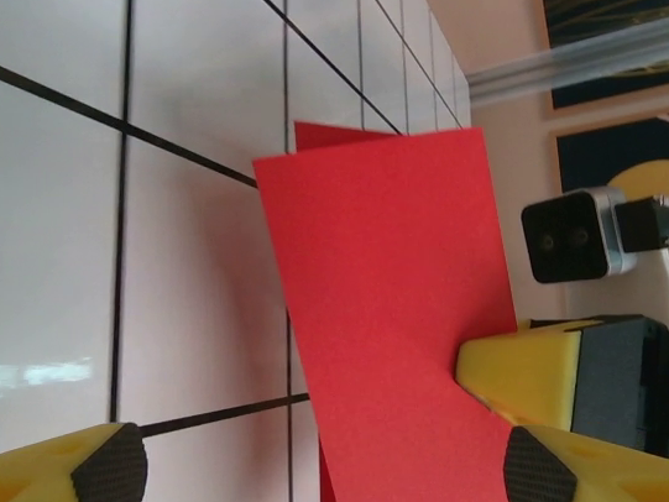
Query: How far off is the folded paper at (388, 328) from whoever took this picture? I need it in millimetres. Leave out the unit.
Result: 168
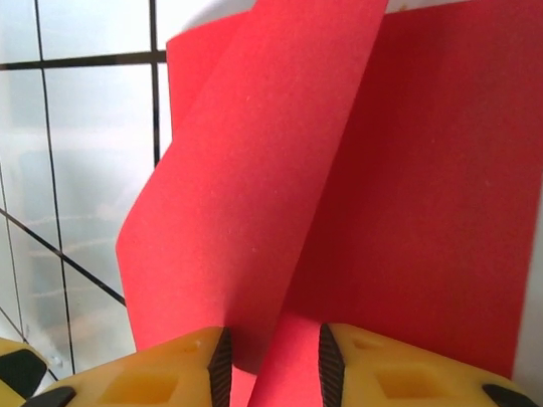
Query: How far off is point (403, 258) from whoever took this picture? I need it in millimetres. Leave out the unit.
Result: 80
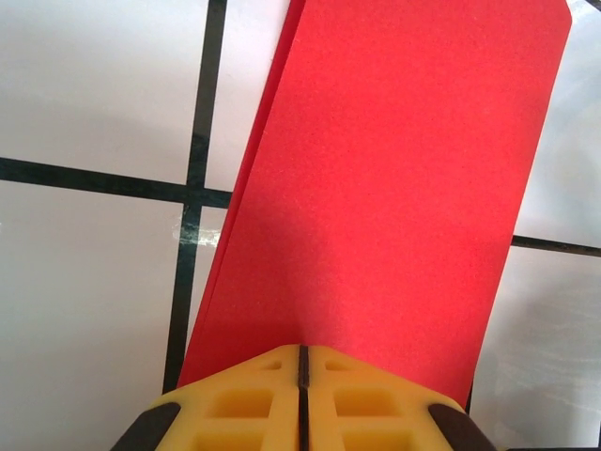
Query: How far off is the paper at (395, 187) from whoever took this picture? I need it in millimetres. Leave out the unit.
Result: 103
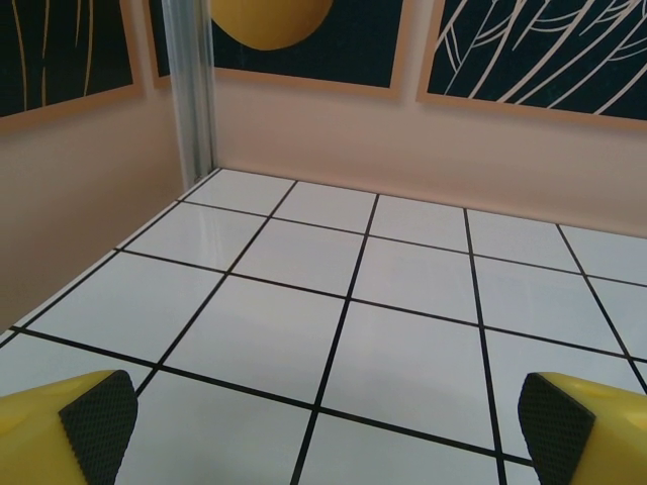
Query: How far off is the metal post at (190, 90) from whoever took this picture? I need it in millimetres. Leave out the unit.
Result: 473
